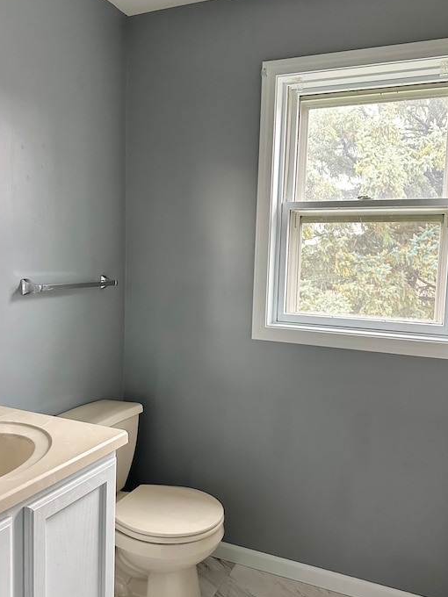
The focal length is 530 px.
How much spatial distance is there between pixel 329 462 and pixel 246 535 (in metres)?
0.53

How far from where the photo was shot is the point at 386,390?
84.1 inches

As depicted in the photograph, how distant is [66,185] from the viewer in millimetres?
2130

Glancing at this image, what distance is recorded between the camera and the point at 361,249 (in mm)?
2254

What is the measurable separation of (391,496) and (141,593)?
1.05m

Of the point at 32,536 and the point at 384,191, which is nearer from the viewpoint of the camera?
the point at 32,536

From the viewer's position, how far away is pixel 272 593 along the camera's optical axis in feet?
7.22

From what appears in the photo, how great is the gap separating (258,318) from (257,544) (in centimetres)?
101

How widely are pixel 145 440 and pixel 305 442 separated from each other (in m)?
0.78

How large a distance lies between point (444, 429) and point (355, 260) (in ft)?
2.46

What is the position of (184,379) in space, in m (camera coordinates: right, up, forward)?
(-0.19, -0.38, 2.47)

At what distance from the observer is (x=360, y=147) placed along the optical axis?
88.3 inches

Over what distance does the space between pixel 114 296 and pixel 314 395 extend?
101 centimetres

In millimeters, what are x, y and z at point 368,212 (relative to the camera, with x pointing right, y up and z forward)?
(591, 350, 2222)

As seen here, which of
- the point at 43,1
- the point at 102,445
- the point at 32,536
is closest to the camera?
the point at 32,536

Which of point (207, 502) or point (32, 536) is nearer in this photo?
point (32, 536)

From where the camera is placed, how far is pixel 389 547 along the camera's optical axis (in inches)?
84.9

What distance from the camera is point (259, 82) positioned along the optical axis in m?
2.26

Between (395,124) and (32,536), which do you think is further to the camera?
(395,124)

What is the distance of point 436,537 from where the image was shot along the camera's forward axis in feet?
6.86

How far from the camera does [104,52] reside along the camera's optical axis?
2.32 m

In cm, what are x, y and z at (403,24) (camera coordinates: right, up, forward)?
(67, 102, 203)

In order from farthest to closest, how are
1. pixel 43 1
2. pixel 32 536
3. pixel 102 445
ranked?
1. pixel 43 1
2. pixel 102 445
3. pixel 32 536
